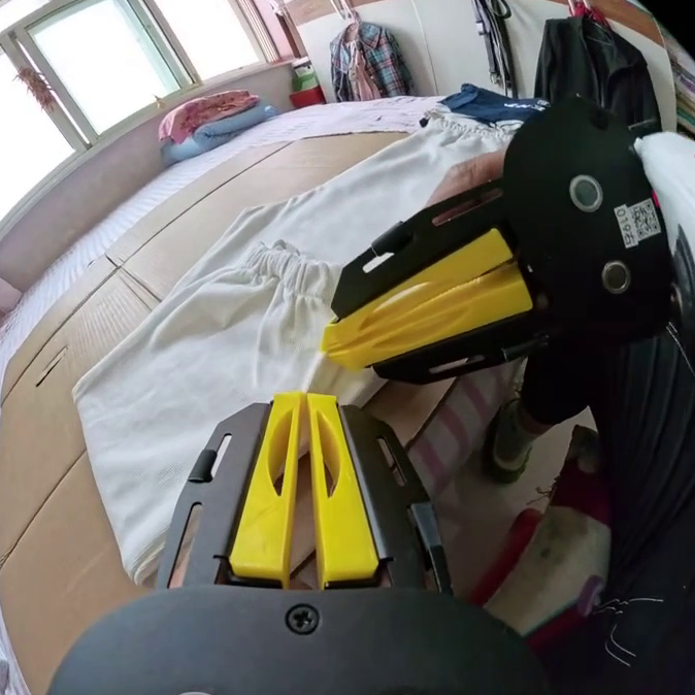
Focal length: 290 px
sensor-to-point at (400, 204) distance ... 17 in.
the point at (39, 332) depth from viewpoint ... 25 in.
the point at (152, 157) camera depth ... 69 in.
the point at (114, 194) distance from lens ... 65 in.
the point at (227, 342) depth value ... 12 in.
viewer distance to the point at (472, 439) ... 12 in.
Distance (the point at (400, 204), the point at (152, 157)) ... 97 in.
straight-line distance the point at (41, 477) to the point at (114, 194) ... 95 in.
